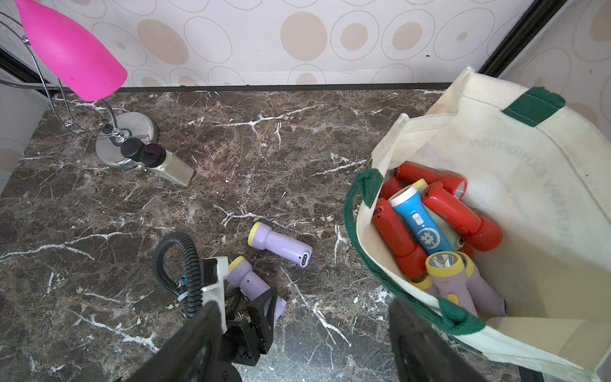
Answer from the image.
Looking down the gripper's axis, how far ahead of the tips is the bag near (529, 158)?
About 0.200 metres along the axis.
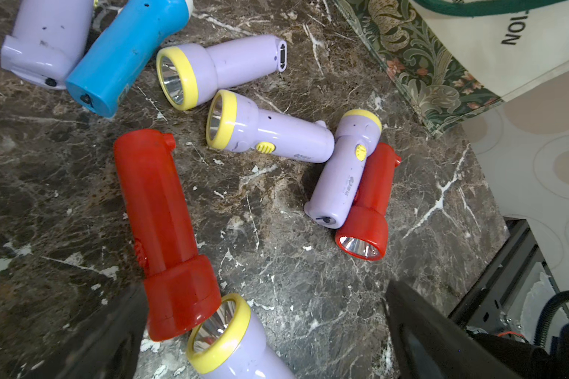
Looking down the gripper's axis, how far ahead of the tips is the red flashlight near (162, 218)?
About 0.061 metres along the axis.
